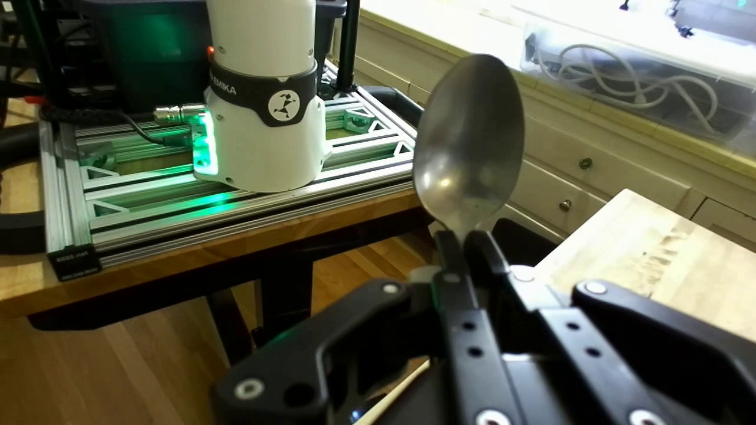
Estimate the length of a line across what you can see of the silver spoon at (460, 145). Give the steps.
Actual span ≈ 4.2 cm
Edges: (416, 137), (522, 158)
Apparent span = √((522 - 416)² + (158 - 137)²) = 108 px
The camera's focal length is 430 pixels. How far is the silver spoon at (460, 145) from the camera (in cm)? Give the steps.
Distance = focal length · actual span / apparent span = 430 · 4.2 / 108 = 16.7 cm
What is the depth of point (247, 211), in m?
0.510
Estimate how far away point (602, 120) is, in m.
1.055
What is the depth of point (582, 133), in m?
1.101
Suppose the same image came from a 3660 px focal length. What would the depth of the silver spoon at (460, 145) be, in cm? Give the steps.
Distance = focal length · actual span / apparent span = 3660 · 4.2 / 108 = 142.3 cm
